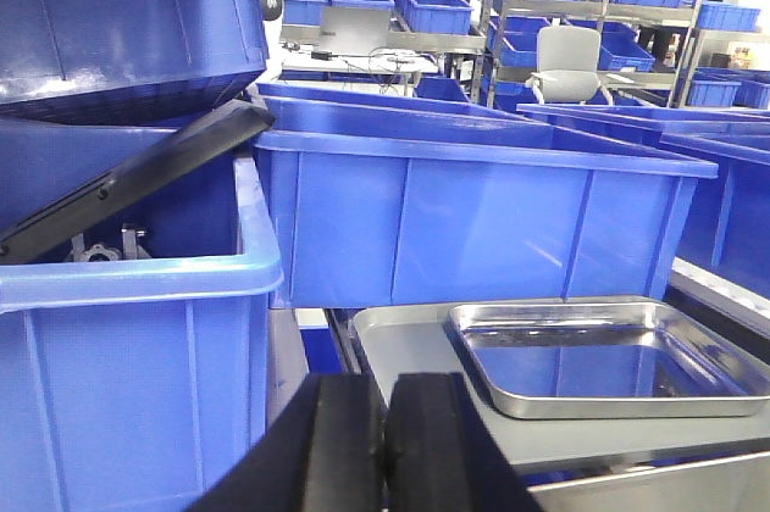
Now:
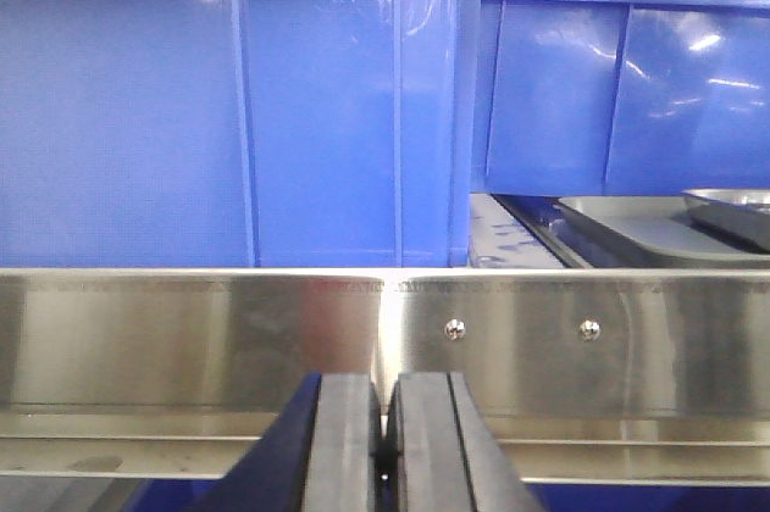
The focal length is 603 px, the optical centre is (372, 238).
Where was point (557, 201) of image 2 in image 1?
[351, 325]
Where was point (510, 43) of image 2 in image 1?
[313, 185]
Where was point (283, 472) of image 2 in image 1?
on the gripper
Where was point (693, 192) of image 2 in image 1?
[456, 313]
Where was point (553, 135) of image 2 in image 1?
[349, 258]
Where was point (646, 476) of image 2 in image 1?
out of view
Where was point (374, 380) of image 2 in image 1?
out of view
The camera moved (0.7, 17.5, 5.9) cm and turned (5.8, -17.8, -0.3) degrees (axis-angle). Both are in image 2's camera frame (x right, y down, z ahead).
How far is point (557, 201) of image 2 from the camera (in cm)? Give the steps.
Match in image 1: (351, 325)
Lens distortion: small
With the camera's turn undone = (351, 325) rotated by (-5.8, 17.8, 0.3) degrees = (544, 394)
Parallax in y = 394 − 201 = 193 px
Pixels from centre = 394 − 238 = 156 px
Depth = (focal length × move down − pixels from centre × move ahead) ÷ parallax = (603 × 17.5 − 156 × 5.9) ÷ 193 = (10552.5 − 920.4) ÷ 193 = 9632.1 ÷ 193 = 49.9 cm
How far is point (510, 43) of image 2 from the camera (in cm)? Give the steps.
Match in image 1: (313, 185)
Lens distortion: small
With the camera's turn undone = (313, 185) rotated by (-5.8, 17.8, 0.3) degrees = (503, 246)
Parallax in y = 246 − 43 = 203 px
Pixels from centre = 246 − 238 = 8 px
Depth = (focal length × move down − pixels from centre × move ahead) ÷ parallax = (603 × 17.5 − 8 × 5.9) ÷ 203 = (10552.5 − 47.2) ÷ 203 = 10505.3 ÷ 203 = 51.8 cm
